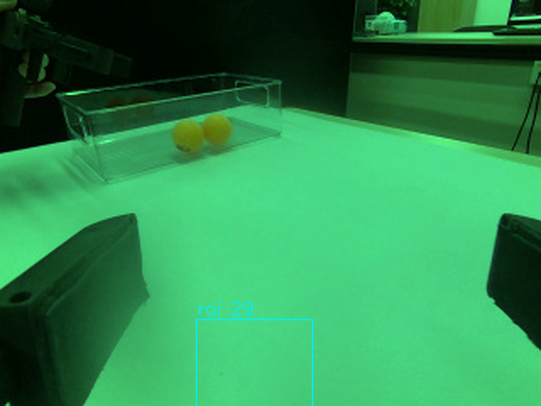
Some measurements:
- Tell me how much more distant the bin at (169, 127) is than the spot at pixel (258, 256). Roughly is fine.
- 15 centimeters
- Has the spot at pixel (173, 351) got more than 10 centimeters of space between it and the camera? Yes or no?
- yes
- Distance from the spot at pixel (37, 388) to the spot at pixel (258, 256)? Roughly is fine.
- 21 centimeters
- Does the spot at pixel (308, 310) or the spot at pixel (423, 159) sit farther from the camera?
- the spot at pixel (423, 159)
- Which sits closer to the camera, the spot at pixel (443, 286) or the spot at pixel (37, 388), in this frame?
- the spot at pixel (37, 388)
